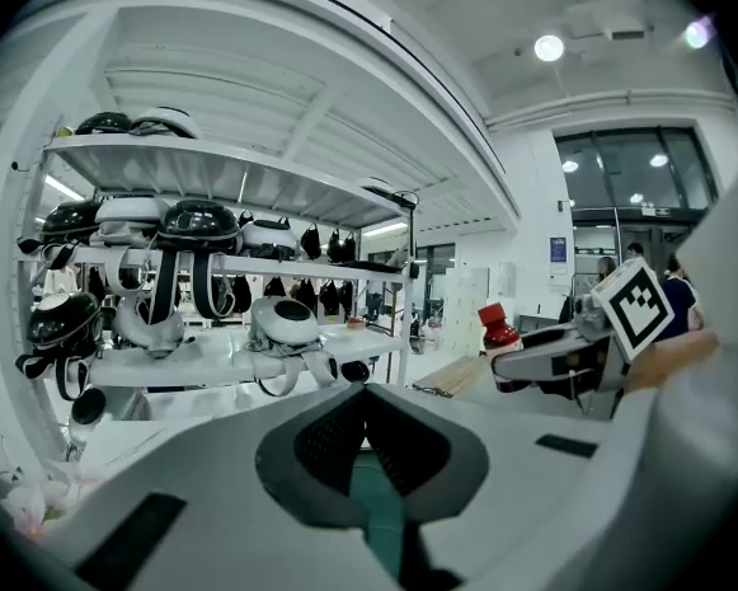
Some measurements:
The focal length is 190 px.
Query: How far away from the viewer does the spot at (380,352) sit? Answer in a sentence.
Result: I'd estimate 1.1 meters.
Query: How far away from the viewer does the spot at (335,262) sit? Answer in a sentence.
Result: I'd estimate 1.5 meters.
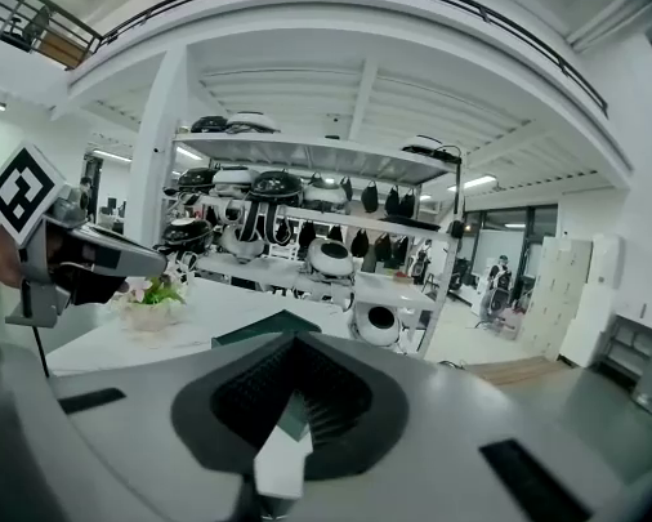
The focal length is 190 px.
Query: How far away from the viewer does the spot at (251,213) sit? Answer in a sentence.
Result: I'd estimate 1.0 meters.
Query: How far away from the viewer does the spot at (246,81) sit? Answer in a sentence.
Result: I'd estimate 1.6 meters.
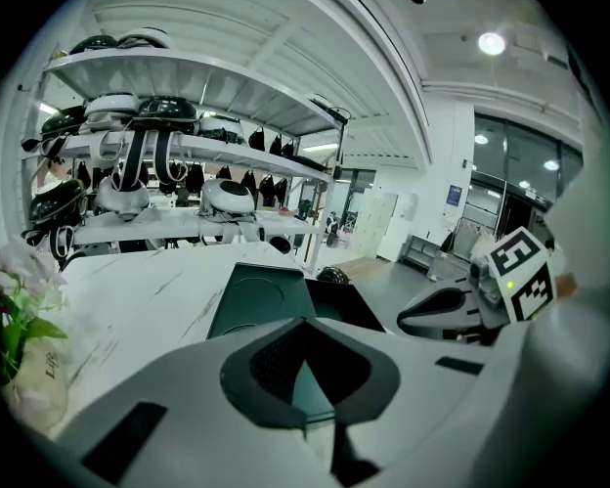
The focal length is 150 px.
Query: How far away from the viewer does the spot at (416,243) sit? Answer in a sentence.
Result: I'd estimate 3.1 meters.
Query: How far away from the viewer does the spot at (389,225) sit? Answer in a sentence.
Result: I'd estimate 3.4 meters.
